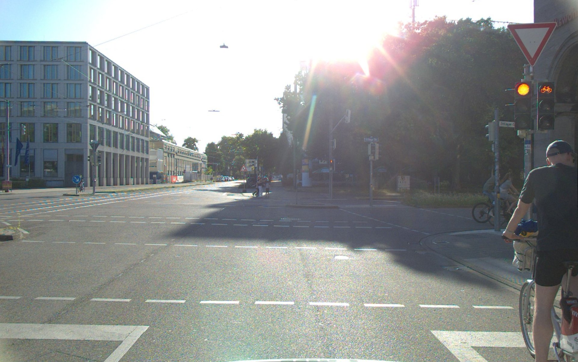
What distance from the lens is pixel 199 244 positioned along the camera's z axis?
11477mm

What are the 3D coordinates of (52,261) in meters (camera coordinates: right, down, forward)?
(-4.39, 1.45, 8.83)

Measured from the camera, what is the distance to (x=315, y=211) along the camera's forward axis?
876 inches

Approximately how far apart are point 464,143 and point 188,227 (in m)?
33.5

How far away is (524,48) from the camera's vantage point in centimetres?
839

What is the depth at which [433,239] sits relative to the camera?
1307cm

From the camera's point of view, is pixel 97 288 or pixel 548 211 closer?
pixel 548 211

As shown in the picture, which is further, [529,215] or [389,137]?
[389,137]

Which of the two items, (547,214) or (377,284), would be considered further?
(377,284)

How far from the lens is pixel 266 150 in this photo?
75.9 m

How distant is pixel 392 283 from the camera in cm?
753

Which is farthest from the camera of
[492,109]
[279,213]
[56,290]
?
[492,109]

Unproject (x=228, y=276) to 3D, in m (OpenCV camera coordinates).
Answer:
(-1.03, 1.50, 7.76)

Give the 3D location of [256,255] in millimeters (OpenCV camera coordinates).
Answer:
(-763, 1516, 9981)

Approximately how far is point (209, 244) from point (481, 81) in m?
38.8

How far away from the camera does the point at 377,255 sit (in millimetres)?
10487

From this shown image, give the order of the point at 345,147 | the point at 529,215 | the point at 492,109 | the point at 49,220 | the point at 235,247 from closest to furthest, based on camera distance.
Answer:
1. the point at 529,215
2. the point at 235,247
3. the point at 49,220
4. the point at 492,109
5. the point at 345,147

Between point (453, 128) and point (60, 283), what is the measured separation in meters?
41.1

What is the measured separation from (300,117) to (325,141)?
11.1ft

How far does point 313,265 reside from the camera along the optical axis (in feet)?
29.7

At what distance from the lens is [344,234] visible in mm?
14167

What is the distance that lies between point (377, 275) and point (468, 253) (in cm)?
333

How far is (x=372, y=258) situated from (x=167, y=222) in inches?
354
